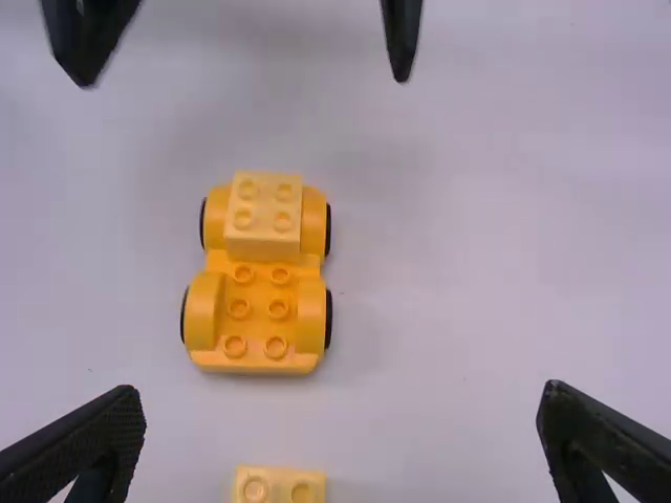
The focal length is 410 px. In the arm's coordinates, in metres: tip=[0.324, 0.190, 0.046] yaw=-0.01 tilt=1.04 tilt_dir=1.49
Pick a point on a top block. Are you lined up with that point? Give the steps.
Top block: pixel (264, 215)
Spot straight below the gripper: (315, 456)
Error right in the picture ≈ -0.027 m
Error up in the picture ≈ 0.087 m
Picture right, in the arm's axes = (cos(yaw), sin(yaw)) = (cos(-0.01), sin(-0.01)) = (1.000, -0.010)
Picture up, in the arm's axes = (-sin(yaw), cos(yaw)) = (0.010, 1.000)
Move = error right × picture right + error up × picture up = -0.027 × (1.000, -0.010) + 0.087 × (0.010, 1.000) = (-0.026, 0.087) m
Goal = tip + move = (0.324, 0.190) + (-0.026, 0.087) = (0.298, 0.277) m
Length of the move = √((-0.026)² + 0.087²) = 0.091 m
Lined up (within 0.02 m)? 0.091 ≥ 0.02, so no
